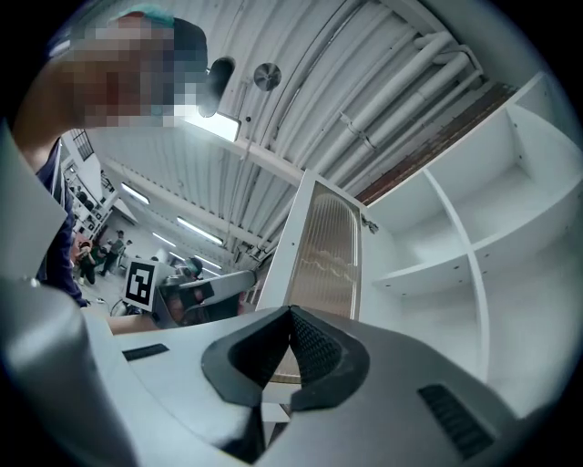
Given 0.5 m, is the surface at (295, 120) nearer the camera than that? Return a boolean.
False
What's the camera's distance to the surface at (168, 199)? No need to be exact.
From where the picture was taken, the surface at (168, 199) is about 2.4 m away.
Which is closer to the camera if you compare the surface at (209, 231) and the surface at (300, 232)?
Between the surface at (209, 231) and the surface at (300, 232), the lens is nearest to the surface at (300, 232).
